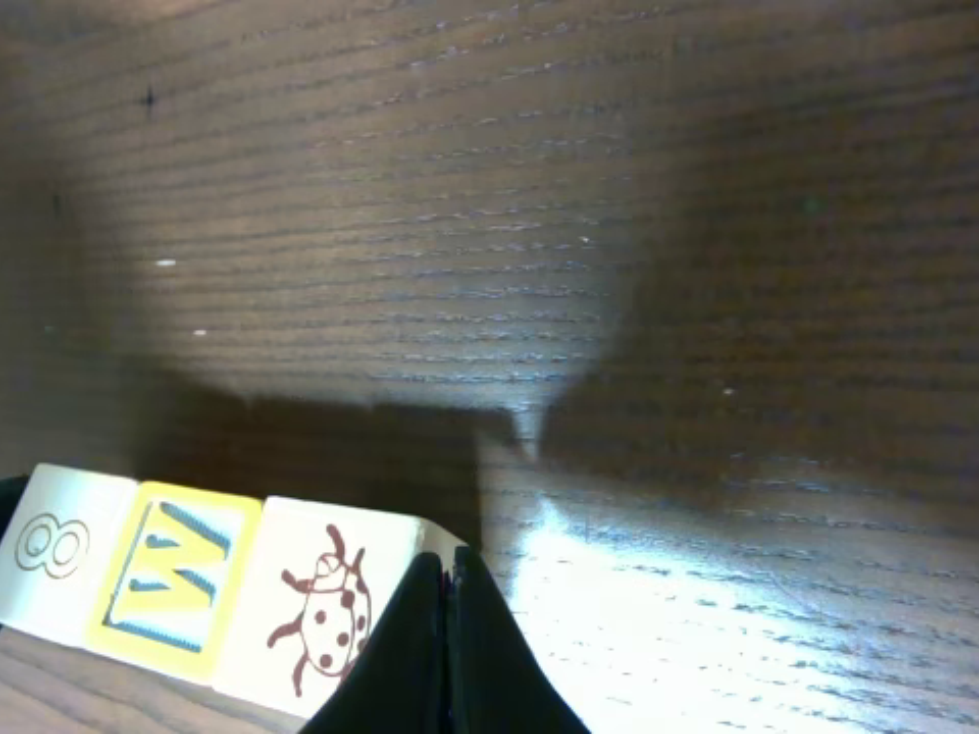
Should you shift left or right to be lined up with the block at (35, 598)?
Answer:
left
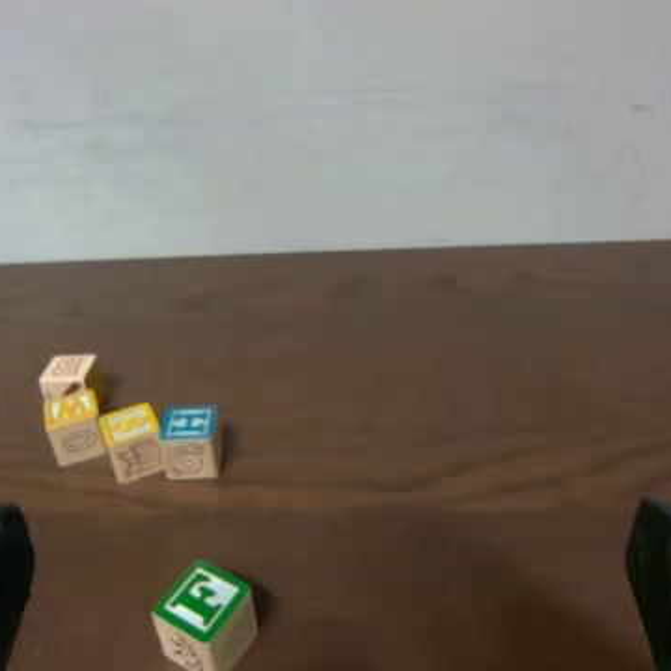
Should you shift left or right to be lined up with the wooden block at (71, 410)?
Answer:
left
